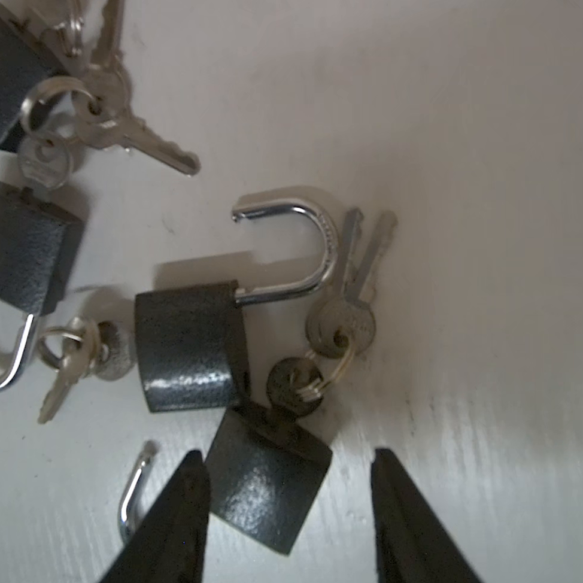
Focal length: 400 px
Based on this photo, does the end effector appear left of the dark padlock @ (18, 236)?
no
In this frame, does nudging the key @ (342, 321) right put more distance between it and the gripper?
yes
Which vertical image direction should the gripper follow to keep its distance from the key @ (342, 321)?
down
